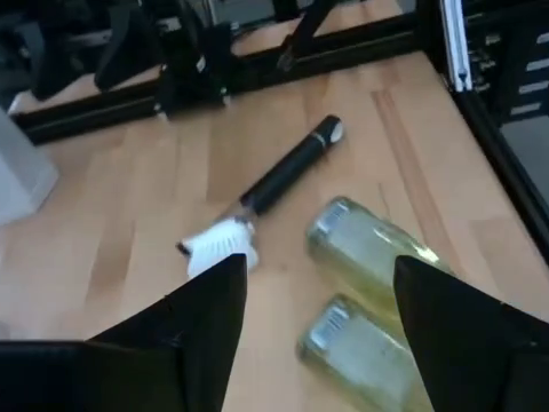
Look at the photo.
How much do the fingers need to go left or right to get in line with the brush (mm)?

left: 78

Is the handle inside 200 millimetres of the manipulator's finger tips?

no

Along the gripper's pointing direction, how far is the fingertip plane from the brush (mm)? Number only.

263

